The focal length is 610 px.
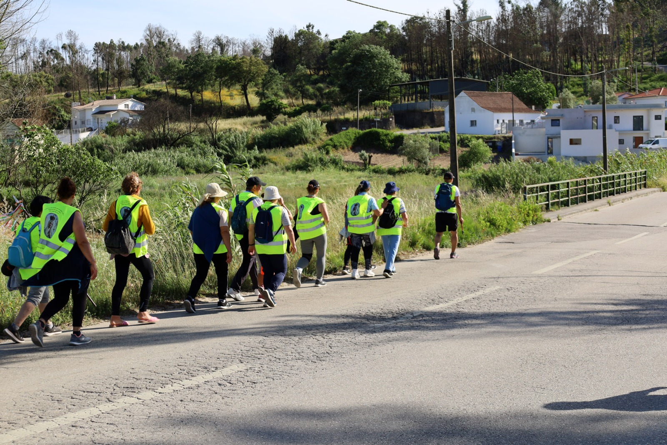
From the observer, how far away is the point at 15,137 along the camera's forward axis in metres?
20.8

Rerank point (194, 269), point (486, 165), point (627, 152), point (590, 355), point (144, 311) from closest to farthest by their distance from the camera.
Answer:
point (590, 355) → point (144, 311) → point (194, 269) → point (627, 152) → point (486, 165)

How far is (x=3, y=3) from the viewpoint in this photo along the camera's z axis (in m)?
17.6

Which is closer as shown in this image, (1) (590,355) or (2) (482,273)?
(1) (590,355)

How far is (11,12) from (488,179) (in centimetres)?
1863

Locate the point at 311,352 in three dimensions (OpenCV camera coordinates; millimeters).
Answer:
(-223, 1324, 6223)

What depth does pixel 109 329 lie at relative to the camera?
746 cm

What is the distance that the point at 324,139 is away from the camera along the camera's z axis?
7294cm

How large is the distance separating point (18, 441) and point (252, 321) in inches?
145

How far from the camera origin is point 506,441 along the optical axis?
4074mm

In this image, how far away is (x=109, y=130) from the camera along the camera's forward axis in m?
77.6

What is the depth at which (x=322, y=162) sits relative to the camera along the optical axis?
2506 inches

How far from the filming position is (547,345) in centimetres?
634

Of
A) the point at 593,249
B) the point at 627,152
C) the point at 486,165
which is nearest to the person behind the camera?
the point at 593,249

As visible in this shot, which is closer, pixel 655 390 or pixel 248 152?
pixel 655 390

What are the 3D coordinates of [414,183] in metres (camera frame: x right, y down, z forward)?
(5.74, -2.76, 43.22)

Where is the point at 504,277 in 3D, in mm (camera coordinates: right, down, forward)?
(2975, 956, 10641)

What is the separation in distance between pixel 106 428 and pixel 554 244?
12.8 m

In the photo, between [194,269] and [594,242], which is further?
[594,242]

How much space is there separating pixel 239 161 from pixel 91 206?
3951cm

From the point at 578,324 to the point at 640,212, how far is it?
59.3 feet

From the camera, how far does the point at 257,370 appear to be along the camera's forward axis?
568 cm

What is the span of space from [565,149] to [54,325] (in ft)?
220
